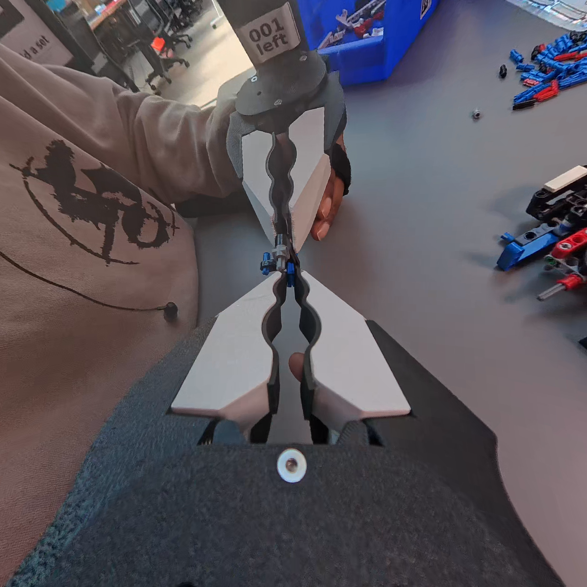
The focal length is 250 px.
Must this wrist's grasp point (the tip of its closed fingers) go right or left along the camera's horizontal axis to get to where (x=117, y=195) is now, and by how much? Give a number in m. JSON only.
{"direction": "left", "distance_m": 0.182}

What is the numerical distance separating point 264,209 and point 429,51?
1.284 ft

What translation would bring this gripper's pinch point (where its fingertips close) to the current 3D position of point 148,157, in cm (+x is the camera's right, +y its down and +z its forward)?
(-18.2, -15.7, 15.7)

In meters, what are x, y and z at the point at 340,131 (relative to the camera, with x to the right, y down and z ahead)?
(0.031, -0.107, 0.163)

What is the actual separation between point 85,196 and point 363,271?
264mm

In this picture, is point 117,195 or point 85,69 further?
point 85,69

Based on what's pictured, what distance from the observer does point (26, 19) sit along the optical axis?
44.5 centimetres

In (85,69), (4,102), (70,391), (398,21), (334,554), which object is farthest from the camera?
(85,69)

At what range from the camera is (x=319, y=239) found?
194mm

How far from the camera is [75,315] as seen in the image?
0.592 feet

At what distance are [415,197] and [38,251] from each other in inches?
12.35

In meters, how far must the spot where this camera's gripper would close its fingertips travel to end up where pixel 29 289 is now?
0.177

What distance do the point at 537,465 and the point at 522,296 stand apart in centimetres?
9.9

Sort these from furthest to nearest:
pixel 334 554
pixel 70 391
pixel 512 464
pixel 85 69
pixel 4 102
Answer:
pixel 85 69
pixel 4 102
pixel 70 391
pixel 512 464
pixel 334 554

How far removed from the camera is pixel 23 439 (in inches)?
5.41

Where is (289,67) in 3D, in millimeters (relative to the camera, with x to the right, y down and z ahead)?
(-3, -170, 185)

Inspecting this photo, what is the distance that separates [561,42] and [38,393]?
0.543 metres

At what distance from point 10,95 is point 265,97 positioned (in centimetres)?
22.6

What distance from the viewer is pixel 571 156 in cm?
19.9

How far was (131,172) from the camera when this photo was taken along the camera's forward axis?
306mm

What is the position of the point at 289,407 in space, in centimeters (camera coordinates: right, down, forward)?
(-0.3, 8.7, 18.9)

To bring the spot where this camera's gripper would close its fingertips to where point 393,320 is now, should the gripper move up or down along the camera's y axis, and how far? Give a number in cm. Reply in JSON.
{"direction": "down", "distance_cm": 3.5}

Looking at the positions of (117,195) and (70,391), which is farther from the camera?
(117,195)

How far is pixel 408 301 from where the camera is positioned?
0.193m

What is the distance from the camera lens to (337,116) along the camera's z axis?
0.524 feet

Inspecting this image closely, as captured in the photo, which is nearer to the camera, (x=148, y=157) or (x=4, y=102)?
(x=4, y=102)

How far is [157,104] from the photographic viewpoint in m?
0.299
